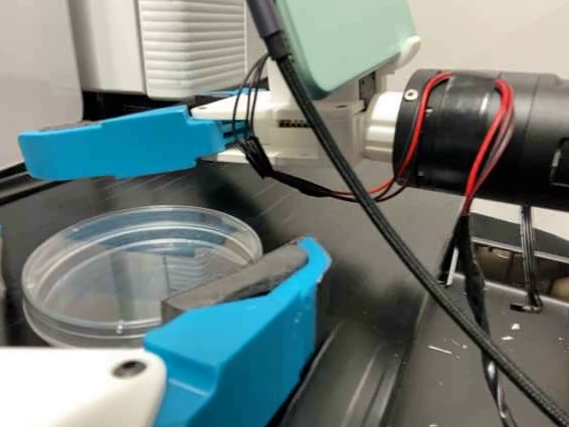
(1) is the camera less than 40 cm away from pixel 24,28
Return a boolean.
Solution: True
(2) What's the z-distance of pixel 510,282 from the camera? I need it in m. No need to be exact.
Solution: 0.44 m, roughly.
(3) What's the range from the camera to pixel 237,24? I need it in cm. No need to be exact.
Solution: Maybe 43 cm.
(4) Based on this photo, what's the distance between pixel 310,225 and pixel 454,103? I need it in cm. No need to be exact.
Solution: About 11 cm, straight-line.
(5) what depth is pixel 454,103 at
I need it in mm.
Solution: It's about 178 mm away.
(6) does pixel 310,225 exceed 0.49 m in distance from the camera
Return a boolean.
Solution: False
